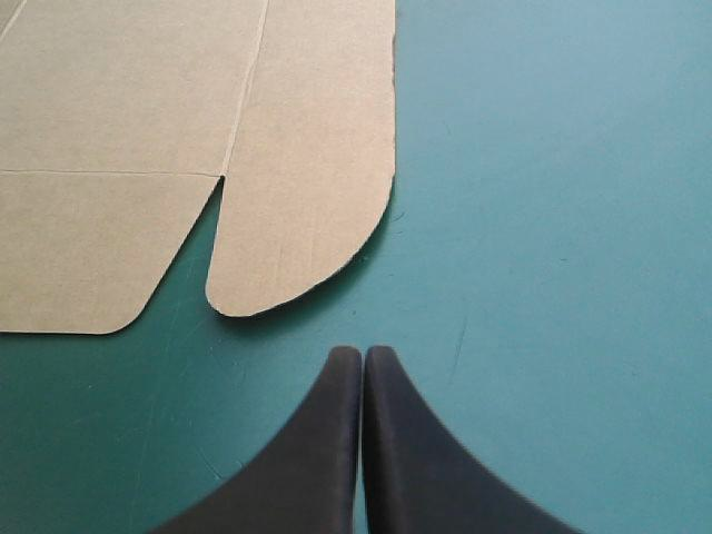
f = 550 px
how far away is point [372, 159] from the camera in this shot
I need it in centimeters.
~30.2 centimeters
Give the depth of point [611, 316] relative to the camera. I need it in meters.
~0.245 meters
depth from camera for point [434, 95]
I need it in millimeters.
~332 millimeters
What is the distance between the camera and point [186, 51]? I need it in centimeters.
~36.2 centimeters
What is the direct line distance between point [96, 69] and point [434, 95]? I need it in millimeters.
~216 millimeters
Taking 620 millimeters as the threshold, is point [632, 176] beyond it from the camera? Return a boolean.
false
